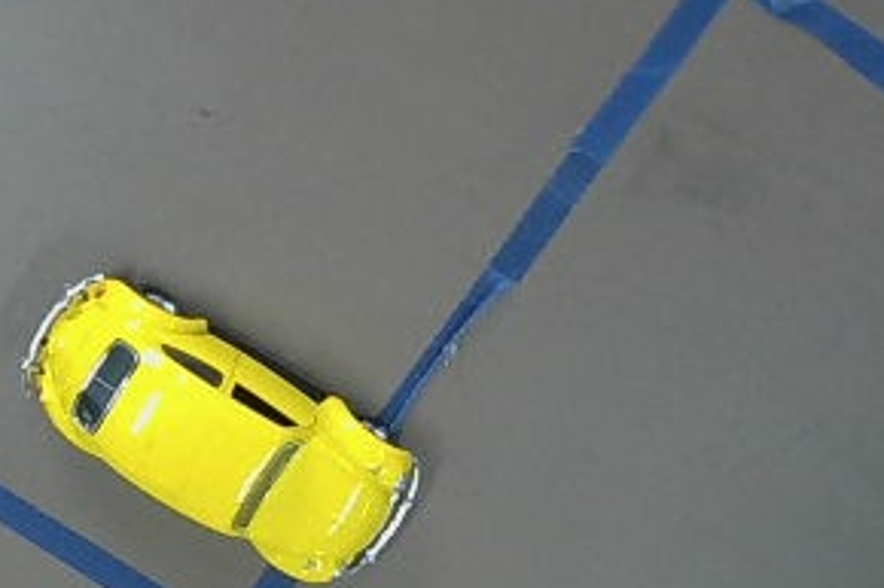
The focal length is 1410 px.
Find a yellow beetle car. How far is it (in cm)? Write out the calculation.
Pixel: (272, 467)
Edge pixels: (41, 329), (392, 532)
Size in pixels = sqrt((392 - 41)^2 + (532 - 329)^2) = 405 px
Real size: about 11.2 cm
Distance = focal length * real size / size in pixels = 1410 * 11.2 / 405 = 39.0 cm
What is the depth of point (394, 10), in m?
0.376
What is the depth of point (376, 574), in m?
0.415
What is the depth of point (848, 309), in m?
0.389
